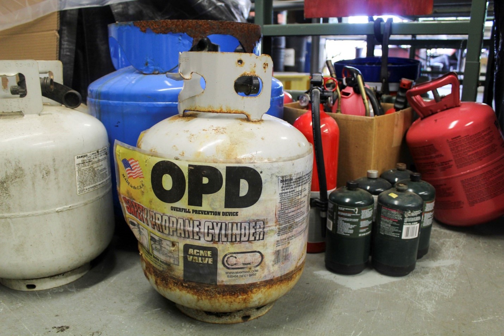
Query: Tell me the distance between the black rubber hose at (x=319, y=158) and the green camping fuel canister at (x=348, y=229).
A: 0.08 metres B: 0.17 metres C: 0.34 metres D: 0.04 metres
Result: B
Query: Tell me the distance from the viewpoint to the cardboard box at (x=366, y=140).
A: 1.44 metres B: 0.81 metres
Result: A
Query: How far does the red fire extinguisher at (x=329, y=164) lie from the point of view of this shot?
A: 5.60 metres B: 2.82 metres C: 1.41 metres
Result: C
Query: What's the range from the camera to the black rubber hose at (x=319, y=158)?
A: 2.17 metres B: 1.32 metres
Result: B
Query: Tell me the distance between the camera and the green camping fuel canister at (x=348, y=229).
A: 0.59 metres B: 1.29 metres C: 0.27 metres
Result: B
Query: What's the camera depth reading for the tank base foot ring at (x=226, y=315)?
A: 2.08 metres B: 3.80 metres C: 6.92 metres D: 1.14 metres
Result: D
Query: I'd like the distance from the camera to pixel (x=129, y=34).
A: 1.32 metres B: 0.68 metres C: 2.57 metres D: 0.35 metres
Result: A
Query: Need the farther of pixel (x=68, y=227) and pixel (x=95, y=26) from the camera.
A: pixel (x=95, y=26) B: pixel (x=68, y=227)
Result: A
